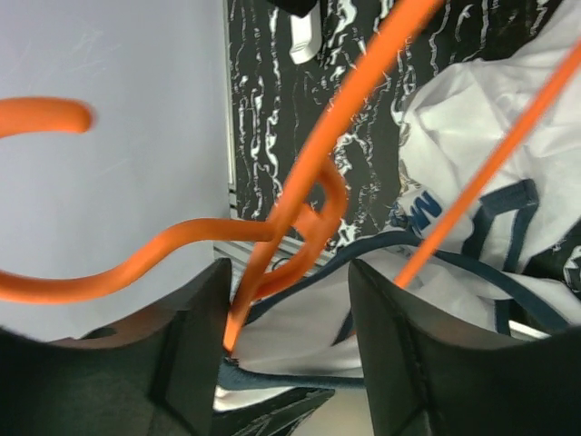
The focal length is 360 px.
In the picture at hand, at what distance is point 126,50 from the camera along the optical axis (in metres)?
0.537

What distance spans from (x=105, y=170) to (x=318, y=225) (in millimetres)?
536

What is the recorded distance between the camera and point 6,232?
19.41 inches

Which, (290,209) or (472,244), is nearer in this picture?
(290,209)

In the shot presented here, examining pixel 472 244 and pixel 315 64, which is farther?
pixel 315 64

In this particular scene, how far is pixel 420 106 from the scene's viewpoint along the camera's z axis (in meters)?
0.265

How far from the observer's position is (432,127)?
0.858ft

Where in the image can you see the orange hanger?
[347,96]

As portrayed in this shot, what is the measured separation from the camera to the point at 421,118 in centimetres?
26.4

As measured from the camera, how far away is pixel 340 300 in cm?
21.3

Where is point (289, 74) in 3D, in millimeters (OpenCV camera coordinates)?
(-7, -197, 473)

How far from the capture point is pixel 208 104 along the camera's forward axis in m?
0.647

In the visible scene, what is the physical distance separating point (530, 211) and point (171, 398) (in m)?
0.277

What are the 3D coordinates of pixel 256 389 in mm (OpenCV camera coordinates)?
(-18, 82, 173)

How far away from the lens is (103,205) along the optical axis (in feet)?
1.866

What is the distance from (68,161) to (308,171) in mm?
539

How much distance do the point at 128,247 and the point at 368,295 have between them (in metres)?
0.588

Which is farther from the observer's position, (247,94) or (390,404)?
(247,94)
